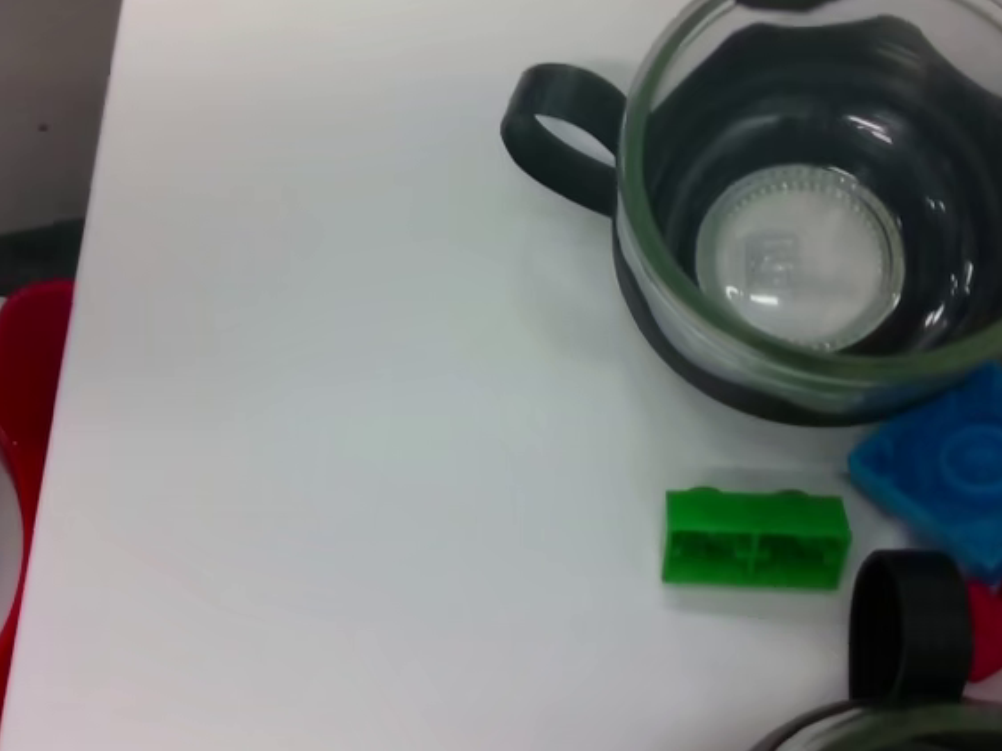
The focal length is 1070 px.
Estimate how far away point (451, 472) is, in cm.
21.7
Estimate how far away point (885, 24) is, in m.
0.19
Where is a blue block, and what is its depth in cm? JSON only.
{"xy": [960, 477], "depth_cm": 19.6}
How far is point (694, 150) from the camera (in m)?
0.21
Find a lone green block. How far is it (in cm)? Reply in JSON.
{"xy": [755, 538], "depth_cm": 19.5}
